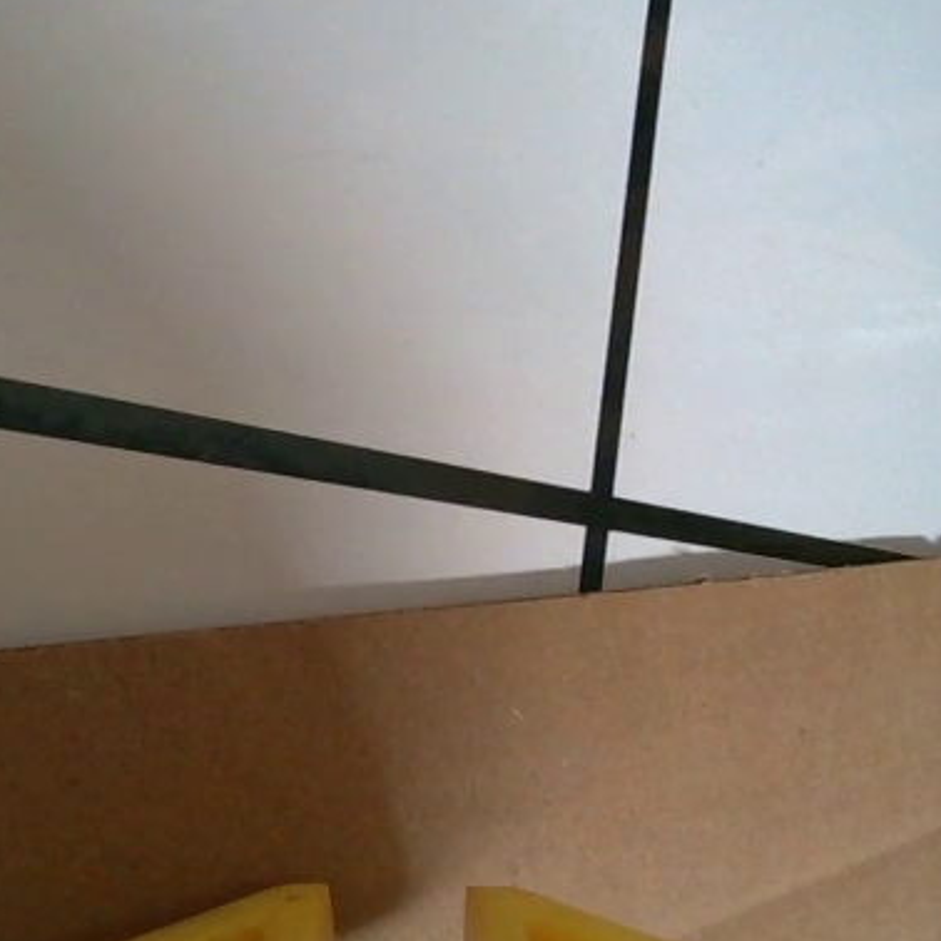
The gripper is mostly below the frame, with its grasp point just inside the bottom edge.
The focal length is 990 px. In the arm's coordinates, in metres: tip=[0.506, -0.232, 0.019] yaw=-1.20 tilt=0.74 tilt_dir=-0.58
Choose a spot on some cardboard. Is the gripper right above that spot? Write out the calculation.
Cardboard: pixel (710, 767)
Going straight down, the gripper lands at: (357, 911)
Error right in the image ≈ 0.056 m
Error up in the image ≈ 0.006 m
Image right, in the arm's axes = (cos(yaw), sin(yaw)) = (cos(-1.20), sin(-1.20)) = (0.362, -0.932)
Image up, in the arm's axes = (-sin(yaw), cos(yaw)) = (0.932, 0.362)
Move = error right * image right + error up * image up = 0.056 * (0.362, -0.932) + 0.006 * (0.932, 0.362) = (0.026, -0.050) m
Target = tip + move = (0.506, -0.232) + (0.026, -0.050) = (0.532, -0.282) m
Length of the move = sqrt(0.026^2 + (-0.050)^2) = 0.056 m
Lined up (within 0.02 m)? 0.056 >= 0.02, so no
